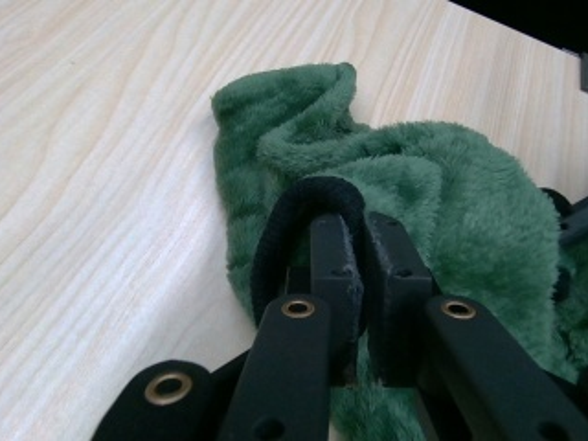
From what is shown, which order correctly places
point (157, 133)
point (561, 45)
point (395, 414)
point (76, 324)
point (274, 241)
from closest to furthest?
point (274, 241) → point (395, 414) → point (76, 324) → point (157, 133) → point (561, 45)

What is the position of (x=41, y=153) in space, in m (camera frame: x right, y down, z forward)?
(-0.120, -0.032, 0.197)

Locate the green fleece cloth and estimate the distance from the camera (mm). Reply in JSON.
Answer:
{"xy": [441, 193], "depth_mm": 150}

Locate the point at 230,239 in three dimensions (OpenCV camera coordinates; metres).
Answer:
(-0.028, 0.009, 0.183)

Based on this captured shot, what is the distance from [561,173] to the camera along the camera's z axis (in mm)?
241

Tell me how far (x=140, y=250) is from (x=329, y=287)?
0.126m

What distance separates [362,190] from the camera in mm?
148

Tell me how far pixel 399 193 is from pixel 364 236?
50 millimetres

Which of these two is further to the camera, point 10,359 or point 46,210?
point 46,210

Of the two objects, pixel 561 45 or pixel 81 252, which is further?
pixel 561 45

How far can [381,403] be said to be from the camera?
14.2 cm

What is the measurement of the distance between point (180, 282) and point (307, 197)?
8.7cm

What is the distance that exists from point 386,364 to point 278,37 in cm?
23.6

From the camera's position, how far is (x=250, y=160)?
198 mm

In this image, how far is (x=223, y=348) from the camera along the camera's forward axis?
0.543 feet

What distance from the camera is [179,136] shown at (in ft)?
0.698

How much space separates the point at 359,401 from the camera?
145mm

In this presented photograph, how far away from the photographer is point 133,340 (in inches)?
6.40
